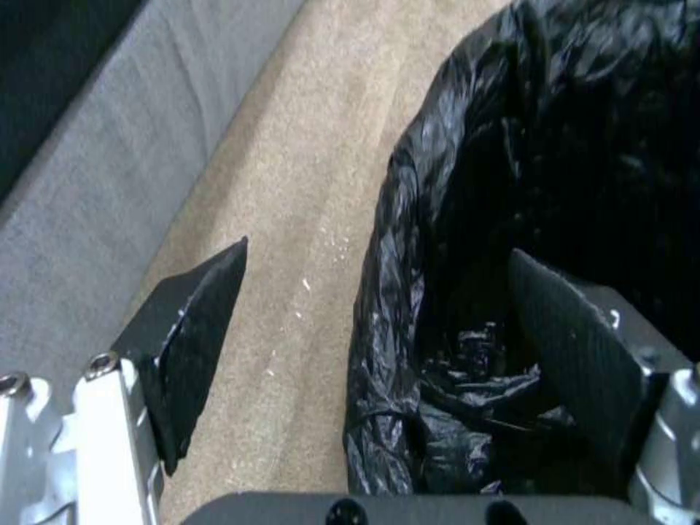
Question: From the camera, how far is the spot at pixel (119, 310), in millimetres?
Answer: Estimated at 383 mm.

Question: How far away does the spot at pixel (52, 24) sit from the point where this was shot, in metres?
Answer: It's roughly 0.232 m from the lens.

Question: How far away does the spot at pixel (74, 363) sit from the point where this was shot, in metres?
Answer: Approximately 0.335 m.

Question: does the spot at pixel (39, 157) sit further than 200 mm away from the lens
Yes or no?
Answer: Yes.

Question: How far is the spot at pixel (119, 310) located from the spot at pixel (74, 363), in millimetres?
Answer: Looks like 59 mm.

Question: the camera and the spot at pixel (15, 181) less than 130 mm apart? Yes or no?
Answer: No.

